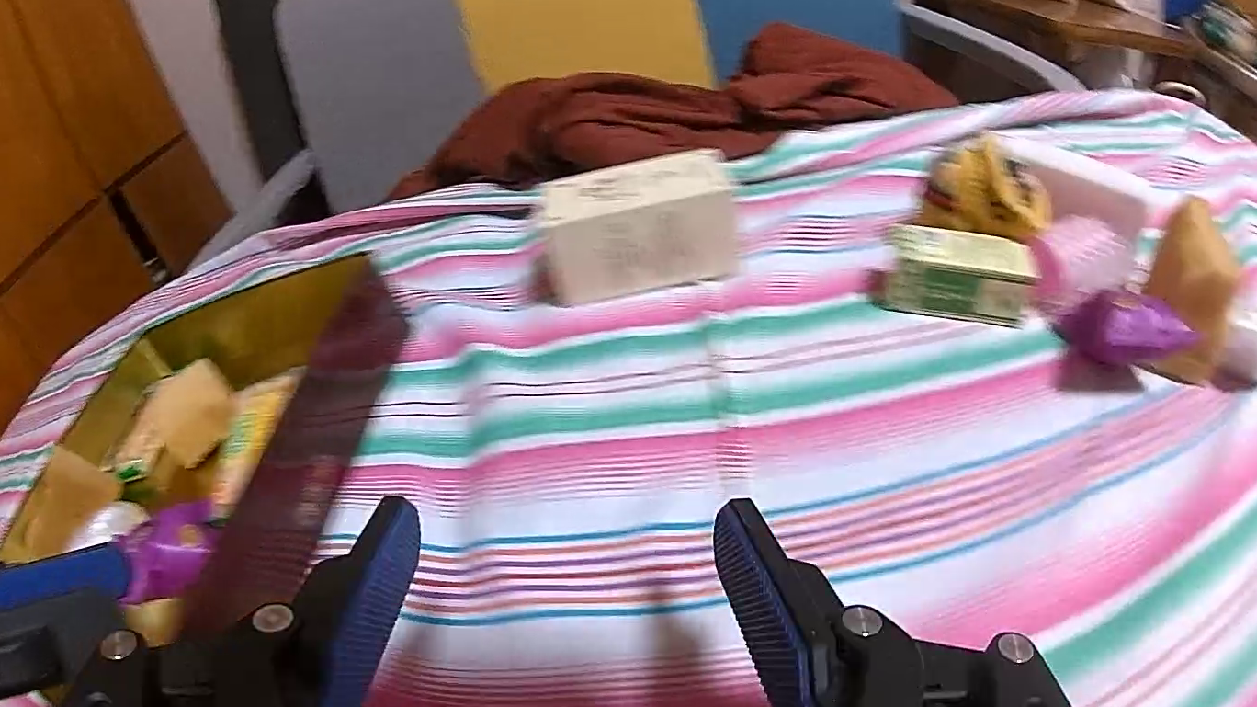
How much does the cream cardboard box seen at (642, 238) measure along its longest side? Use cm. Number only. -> 9.7
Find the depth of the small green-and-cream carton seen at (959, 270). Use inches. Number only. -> 8.0
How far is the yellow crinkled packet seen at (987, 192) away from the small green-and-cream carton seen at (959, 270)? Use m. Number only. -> 0.050
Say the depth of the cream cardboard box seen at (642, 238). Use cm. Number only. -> 26.6
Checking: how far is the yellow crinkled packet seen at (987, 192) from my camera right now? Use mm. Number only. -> 206
